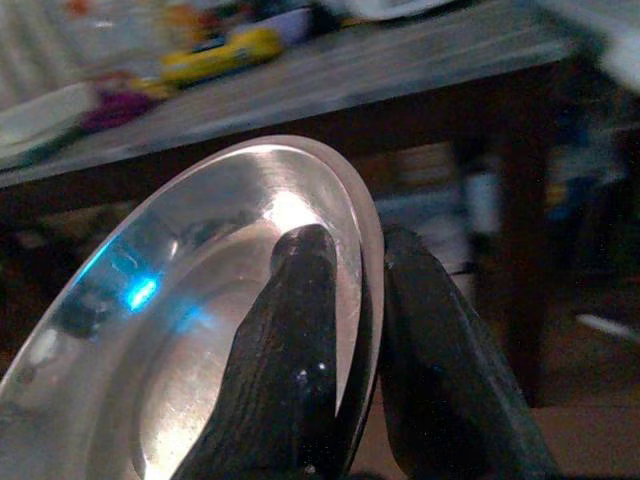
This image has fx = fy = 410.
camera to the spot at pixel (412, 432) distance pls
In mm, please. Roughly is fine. 64
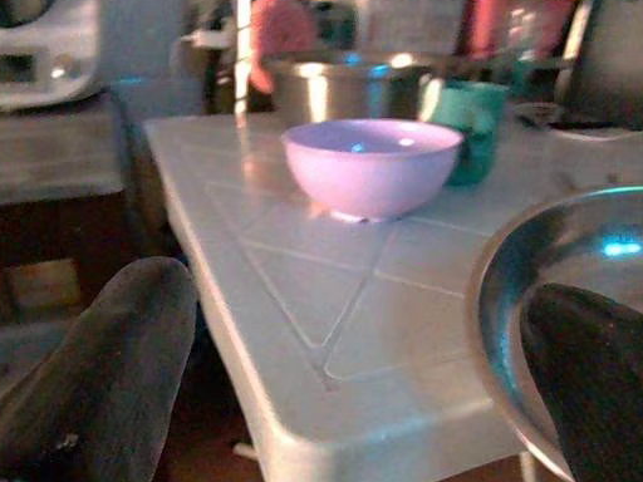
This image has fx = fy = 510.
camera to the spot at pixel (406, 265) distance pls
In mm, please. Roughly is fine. 357
